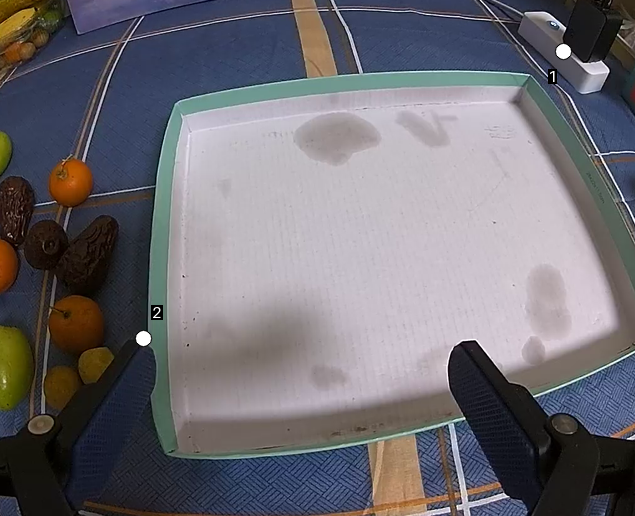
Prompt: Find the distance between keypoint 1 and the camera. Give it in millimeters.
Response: 298

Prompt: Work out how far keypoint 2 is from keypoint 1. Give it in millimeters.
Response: 455

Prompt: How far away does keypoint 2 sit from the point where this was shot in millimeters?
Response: 200

